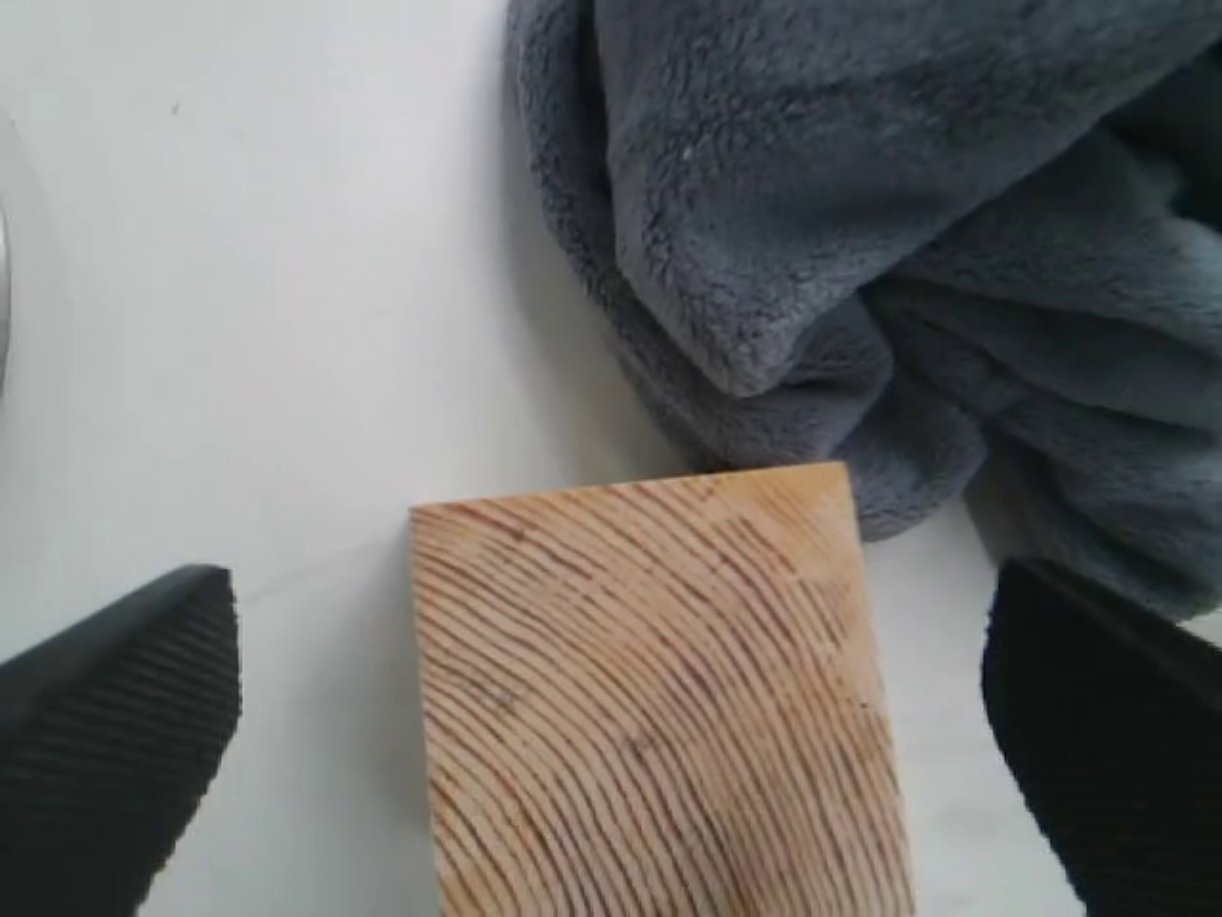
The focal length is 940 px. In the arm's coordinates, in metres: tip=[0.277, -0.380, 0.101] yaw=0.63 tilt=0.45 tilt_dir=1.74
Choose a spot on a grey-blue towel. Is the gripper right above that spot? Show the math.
Grey-blue towel: at (902, 239)
Spot straight below the gripper: (570, 618)
Offset right in the picture ≈ 0.065 m
Offset up in the picture ≈ 0.069 m
Picture right, in the arm's axes = (cos(yaw), sin(yaw)) = (cos(0.63), sin(0.63)) = (0.808, 0.589)
Picture up, in the arm's axes = (-sin(yaw), cos(yaw)) = (-0.589, 0.808)
Move = offset right × picture right + offset up × picture up = 0.065 × (0.808, 0.589) + 0.069 × (-0.589, 0.808) = (0.012, 0.094) m
Target = tip + move = (0.277, -0.380) + (0.012, 0.094) = (0.289, -0.286) m
Distance to move = √(0.012² + 0.094²) = 0.095 m
Lined up (within 0.02 m)? 0.095 ≥ 0.02, so no
